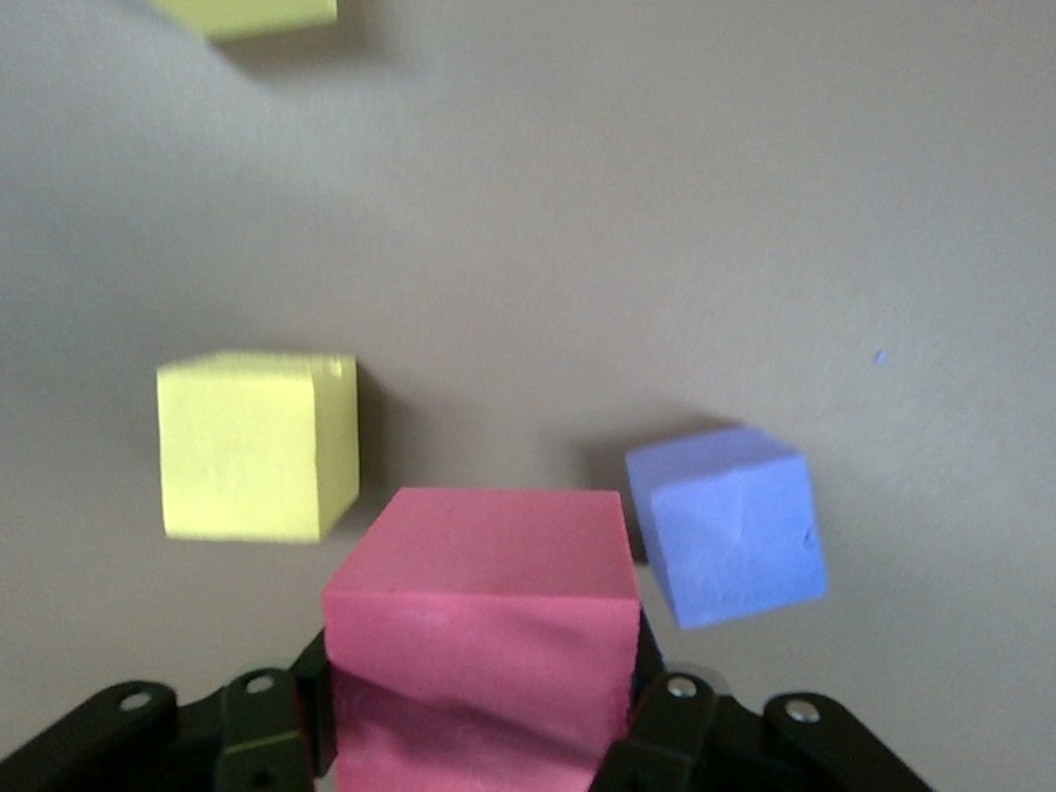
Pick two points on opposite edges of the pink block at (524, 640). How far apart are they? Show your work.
Actual size ≈ 5.8 cm
Endpoints: (327, 640), (636, 640)
Size in the image = 636 − 327 = 309 px
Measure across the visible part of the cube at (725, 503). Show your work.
Actual size ≈ 7.6 cm
Endpoints: (709, 435), (752, 614)
Size in the image = √((752 − 709)² + (614 − 435)²) = 184 px
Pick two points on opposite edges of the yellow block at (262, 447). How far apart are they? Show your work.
Actual size ≈ 7.6 cm
Endpoints: (160, 447), (357, 447)
Size in the image = 357 − 160 = 197 px
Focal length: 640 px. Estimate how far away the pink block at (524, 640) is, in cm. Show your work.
Distance = focal length × actual size ÷ size in the image = 640 × 5.8 ÷ 309 = 12.0 cm
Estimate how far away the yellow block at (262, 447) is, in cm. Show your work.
Distance = focal length × actual size ÷ size in the image = 640 × 7.6 ÷ 197 = 24.7 cm
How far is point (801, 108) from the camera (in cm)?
27.1
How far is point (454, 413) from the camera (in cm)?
29.3
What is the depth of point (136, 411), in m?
0.292
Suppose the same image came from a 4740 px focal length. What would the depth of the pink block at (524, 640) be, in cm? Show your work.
Distance = focal length × actual size ÷ size in the image = 4740 × 5.8 ÷ 309 = 89.0 cm
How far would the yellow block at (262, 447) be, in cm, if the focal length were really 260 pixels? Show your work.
Distance = focal length × actual size ÷ size in the image = 260 × 7.6 ÷ 197 = 10.0 cm
